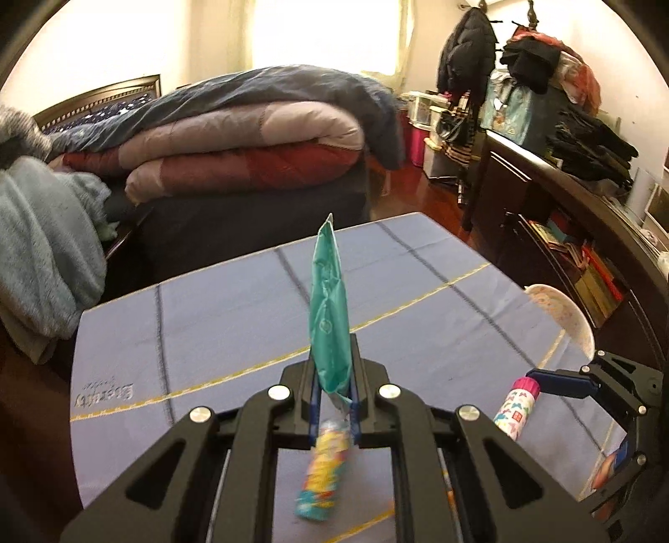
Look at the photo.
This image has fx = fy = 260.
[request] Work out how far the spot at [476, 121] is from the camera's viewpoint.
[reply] Looks like 129.7 cm.
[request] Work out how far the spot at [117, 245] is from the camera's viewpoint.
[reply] Looks like 43.9 cm.
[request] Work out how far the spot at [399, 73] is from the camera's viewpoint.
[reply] Looks like 207.7 cm.
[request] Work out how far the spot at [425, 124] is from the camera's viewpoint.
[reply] Looks like 191.3 cm.
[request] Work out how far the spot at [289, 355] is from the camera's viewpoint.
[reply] Looks like 22.0 cm.
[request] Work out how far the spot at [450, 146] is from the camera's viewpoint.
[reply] Looks like 156.4 cm.
